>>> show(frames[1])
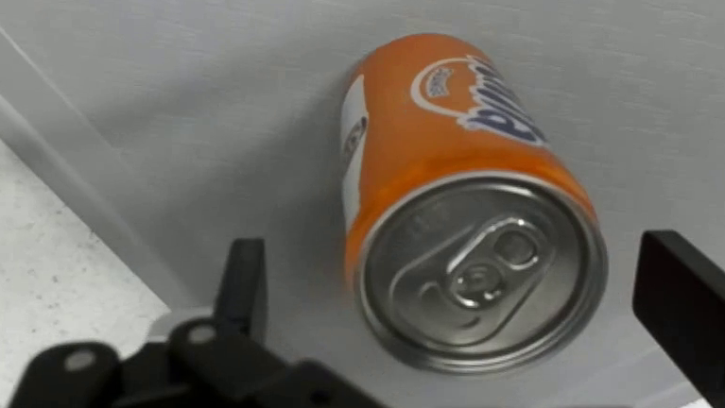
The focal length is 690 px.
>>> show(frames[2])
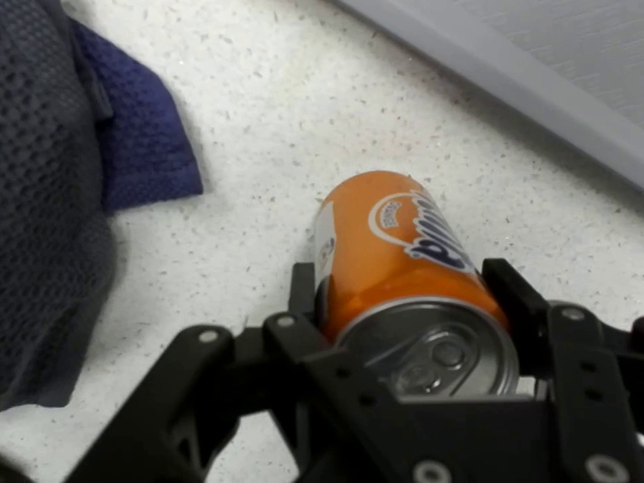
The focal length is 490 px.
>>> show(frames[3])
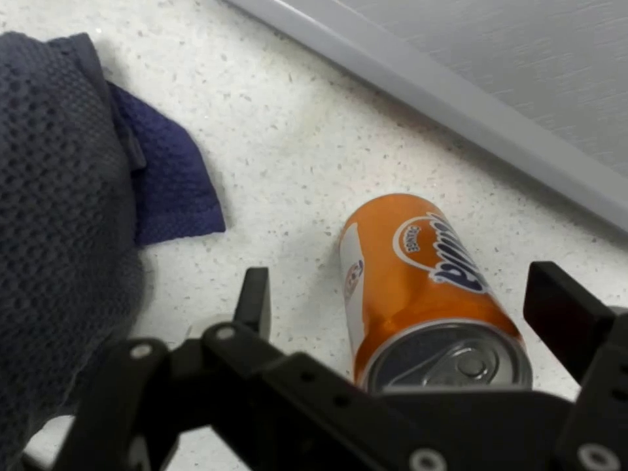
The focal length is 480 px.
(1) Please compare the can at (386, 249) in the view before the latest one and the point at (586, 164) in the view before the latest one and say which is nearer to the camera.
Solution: the can at (386, 249) in the view before the latest one
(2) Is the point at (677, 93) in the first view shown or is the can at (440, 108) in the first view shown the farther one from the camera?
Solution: the point at (677, 93) in the first view shown
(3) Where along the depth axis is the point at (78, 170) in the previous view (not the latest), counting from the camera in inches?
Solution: 7.2 inches
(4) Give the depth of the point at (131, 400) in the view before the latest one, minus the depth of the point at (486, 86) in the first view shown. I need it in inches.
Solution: -3.5 inches
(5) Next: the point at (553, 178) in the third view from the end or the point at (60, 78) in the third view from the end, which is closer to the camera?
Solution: the point at (553, 178) in the third view from the end
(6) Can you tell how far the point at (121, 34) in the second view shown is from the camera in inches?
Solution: 7.5 inches
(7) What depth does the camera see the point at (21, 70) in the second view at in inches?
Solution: 6.1 inches
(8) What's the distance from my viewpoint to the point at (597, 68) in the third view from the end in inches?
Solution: 9.3 inches
